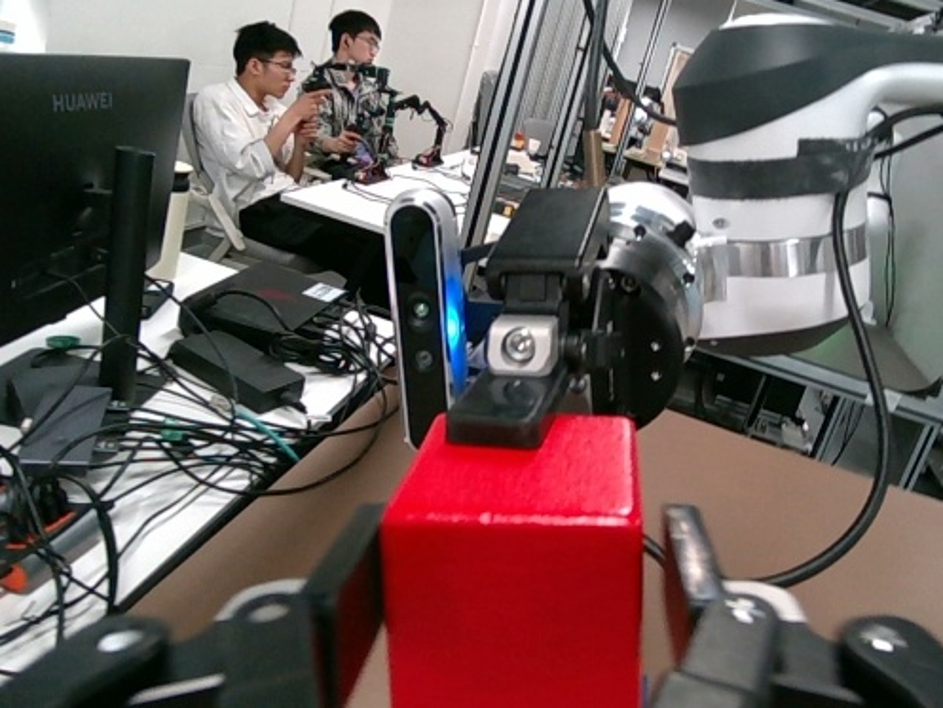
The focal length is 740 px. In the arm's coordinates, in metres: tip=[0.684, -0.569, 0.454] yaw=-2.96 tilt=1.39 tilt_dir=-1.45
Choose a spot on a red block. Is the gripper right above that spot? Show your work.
Red block: pixel (511, 547)
Going straight down, the gripper lands at: (527, 538)
Error right in the image ≈ -0.006 m
Error up in the image ≈ -0.027 m
Image right, in the arm's axes = (cos(yaw), sin(yaw)) = (cos(-2.96), sin(-2.96)) = (-0.984, -0.181)
Image up, in the arm's axes = (-sin(yaw), cos(yaw)) = (0.181, -0.984)
Move = error right × image right + error up × image up = -0.006 × (-0.984, -0.181) + (-0.027) × (0.181, -0.984) = (0.001, 0.028) m
New position = tip + move = (0.684, -0.569) + (0.001, 0.028) = (0.685, -0.541) m
Length of the move = √(0.001² + 0.028²) = 0.028 m
Lined up (within 0.02 m)? 0.028 ≥ 0.02, so no
